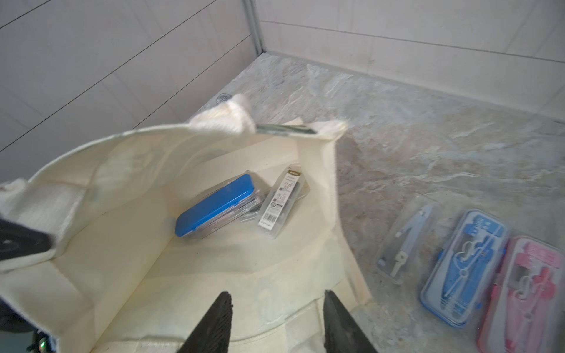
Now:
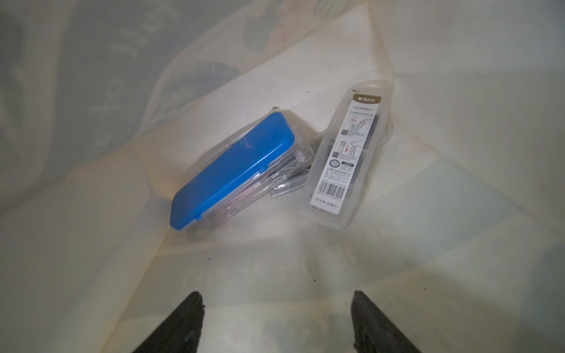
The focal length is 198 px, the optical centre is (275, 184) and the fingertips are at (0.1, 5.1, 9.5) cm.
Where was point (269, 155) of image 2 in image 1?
[240, 196]
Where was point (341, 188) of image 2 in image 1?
[274, 217]
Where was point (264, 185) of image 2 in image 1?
[235, 213]
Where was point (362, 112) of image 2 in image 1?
[291, 179]
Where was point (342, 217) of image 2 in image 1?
[273, 232]
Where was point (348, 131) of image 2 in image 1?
[283, 188]
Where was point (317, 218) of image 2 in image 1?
[262, 233]
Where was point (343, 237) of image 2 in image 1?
[274, 243]
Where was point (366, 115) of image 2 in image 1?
[292, 181]
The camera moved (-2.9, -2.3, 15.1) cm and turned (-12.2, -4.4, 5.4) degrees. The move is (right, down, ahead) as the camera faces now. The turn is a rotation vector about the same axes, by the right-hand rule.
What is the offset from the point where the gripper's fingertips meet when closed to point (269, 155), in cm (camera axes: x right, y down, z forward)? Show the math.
Same point in image 1: (240, 196)
Lens distortion: small
With the camera's turn undone = (240, 196) rotated by (12.2, 4.4, -5.4) degrees = (255, 156)
Parallax in x = 255 - 269 = -14 px
Pixels from centre = 255 - 275 = -20 px
Depth = (focal length · move right - pixels from centre · move ahead) / parallax = (198 · (-2.9) - (-20) · 15.1) / (-14) = (-574.2 - (-302)) / (-14) = -272.2 / (-14) = 19.4 cm
Right of the camera ≈ -0.5 cm
Down from the camera ≈ -2.7 cm
Offset = (right, down, depth) - fingertips = (-0.5, -2.7, 19.4) - (0.1, 5.1, 9.5) = (-0.6, -7.8, 9.9) cm
Between the fingers? no
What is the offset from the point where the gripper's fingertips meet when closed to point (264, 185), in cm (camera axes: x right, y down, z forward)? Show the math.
Same point in image 1: (235, 213)
Lens distortion: small, but non-square pixels can throw off triangulation
Depth by eye ≈ 21.0 cm
Right of the camera = (x - centre x) · depth / focal length = (264 - 275) · 21.0 / 198 = -1.2 cm
Down from the camera = (y - centre y) · depth / focal length = (185 - 184) · 21.0 / 198 = 0.1 cm
Offset = (right, down, depth) - fingertips = (-1.2, 0.1, 21.0) - (0.1, 5.1, 9.5) = (-1.3, -5.0, 11.5) cm
Between the fingers? no
